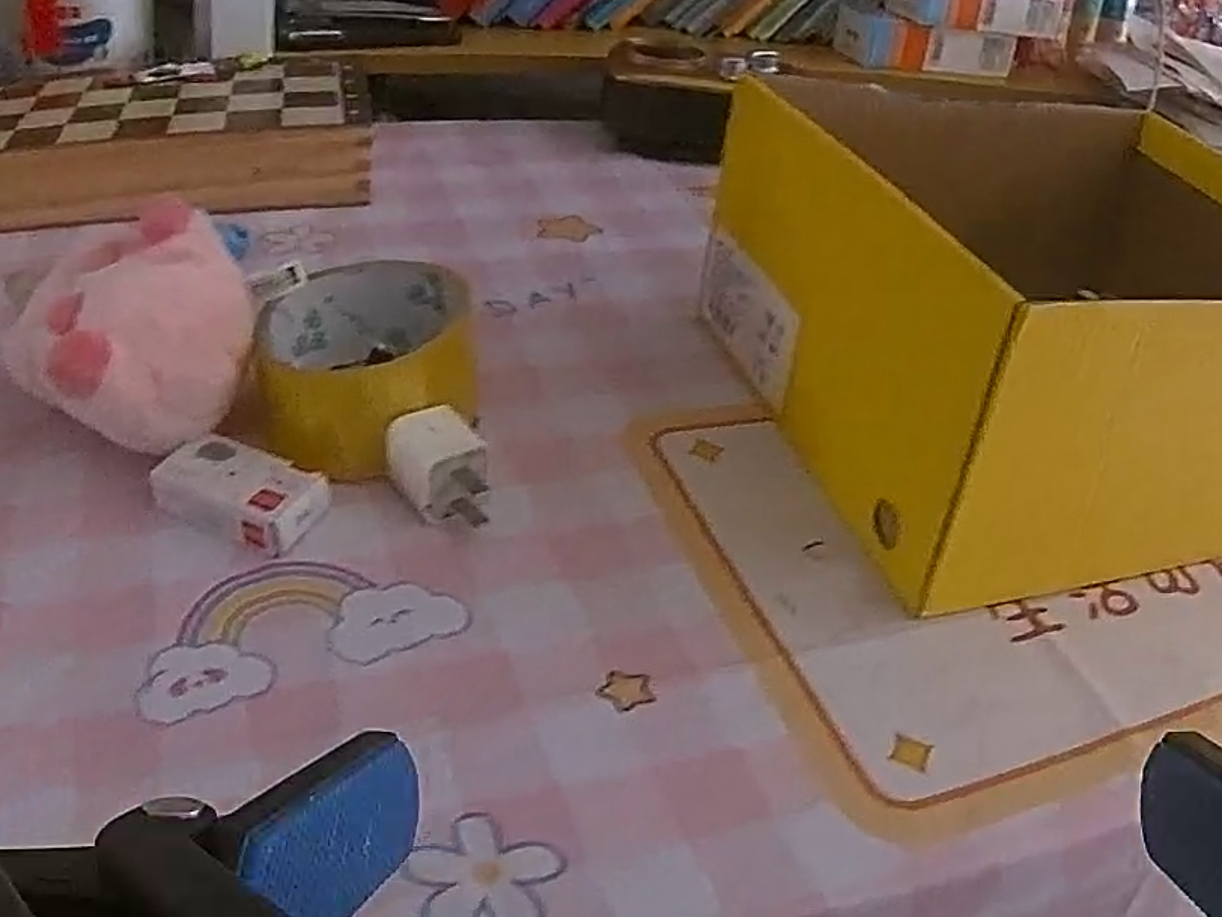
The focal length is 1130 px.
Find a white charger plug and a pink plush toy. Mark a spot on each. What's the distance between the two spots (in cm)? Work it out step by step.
White charger plug: at (437, 466), depth ≈ 35.3 cm
Pink plush toy: at (131, 339), depth ≈ 32.2 cm
Difference in the image plane ≈ 10.8 cm
Depth difference = 35.3 − 32.2 = 3.1 cm
Distance = √(difference in the image plane² + depth difference²) = √(10.8² + 3.1²) = 11.2 cm
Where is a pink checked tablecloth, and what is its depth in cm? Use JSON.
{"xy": [547, 678], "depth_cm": 31.9}
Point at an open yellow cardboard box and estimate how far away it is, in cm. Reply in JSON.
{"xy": [1133, 437], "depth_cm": 35.7}
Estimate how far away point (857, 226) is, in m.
0.38
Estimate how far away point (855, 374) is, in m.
0.39
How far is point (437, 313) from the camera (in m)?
0.42
